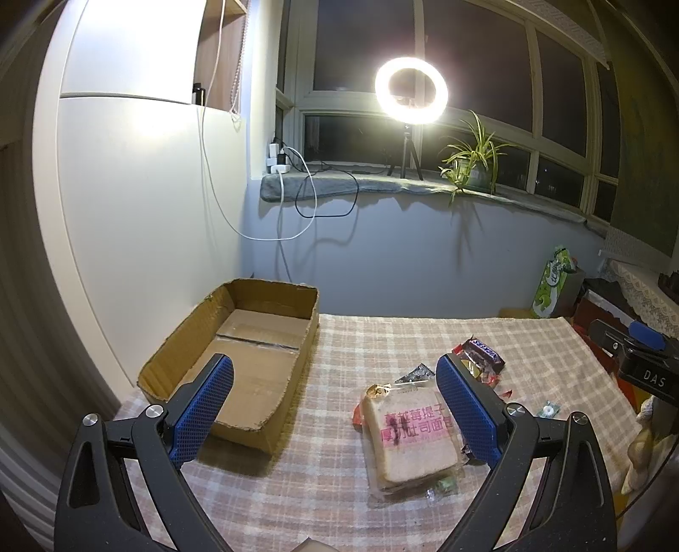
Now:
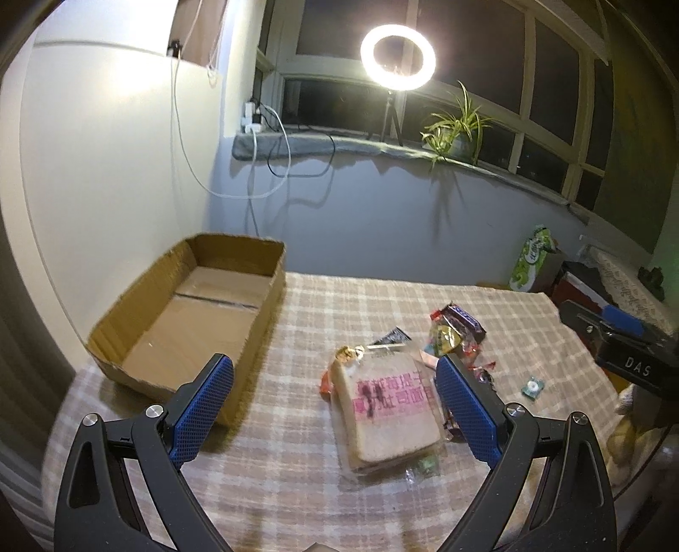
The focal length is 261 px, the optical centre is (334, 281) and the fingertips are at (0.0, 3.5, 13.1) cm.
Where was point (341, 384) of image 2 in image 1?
[371, 416]
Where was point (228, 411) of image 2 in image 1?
[271, 440]
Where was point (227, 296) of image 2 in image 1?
[265, 337]
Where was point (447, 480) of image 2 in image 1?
[463, 498]
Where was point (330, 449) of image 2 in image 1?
[360, 472]
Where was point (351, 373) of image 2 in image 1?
[379, 406]
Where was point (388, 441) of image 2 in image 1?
[411, 464]
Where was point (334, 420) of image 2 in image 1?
[365, 447]
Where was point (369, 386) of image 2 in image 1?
[396, 418]
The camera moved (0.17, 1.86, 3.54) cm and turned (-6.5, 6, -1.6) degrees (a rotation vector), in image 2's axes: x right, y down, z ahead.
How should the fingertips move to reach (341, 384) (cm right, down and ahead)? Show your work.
In image 1: (371, 416)
Lens distortion: too large to triangulate
Estimated depth: about 21.5 cm
Right of the camera: about 0.6 cm
Down from the camera: about 8.9 cm
From the fingertips = (right, down, depth) - fingertips = (0.6, 8.9, 21.5) - (0.0, 3.5, 13.1) = (0.6, 5.4, 8.4) cm
Is that point where the fingertips would close? no
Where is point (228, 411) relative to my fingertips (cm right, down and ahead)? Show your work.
In image 1: (271, 440)
Lens distortion: too large to triangulate
Estimated depth: about 19.2 cm
Right of the camera: about -9.1 cm
Down from the camera: about 11.2 cm
From the fingertips = (right, down, depth) - fingertips = (-9.1, 11.2, 19.2) - (0.0, 3.5, 13.1) = (-9.1, 7.7, 6.1) cm
Is that point where the fingertips would close? no
